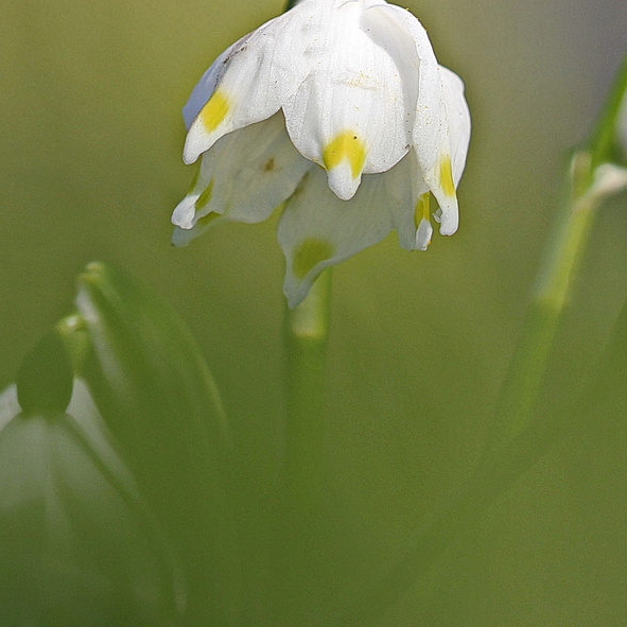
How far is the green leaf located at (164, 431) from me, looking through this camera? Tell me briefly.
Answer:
Somewhere near 10.5 centimetres.
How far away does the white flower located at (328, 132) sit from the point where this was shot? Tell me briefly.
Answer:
9.4 centimetres.
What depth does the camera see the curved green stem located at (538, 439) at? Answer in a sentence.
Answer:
It's 10.8 centimetres away.
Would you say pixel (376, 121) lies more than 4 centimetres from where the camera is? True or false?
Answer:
true
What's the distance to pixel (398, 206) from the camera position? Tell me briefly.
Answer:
Depth: 9.9 centimetres.
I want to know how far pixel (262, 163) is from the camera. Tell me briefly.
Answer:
10.2 centimetres from the camera.
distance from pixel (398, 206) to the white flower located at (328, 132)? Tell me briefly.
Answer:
Best guess: 0.9 centimetres.
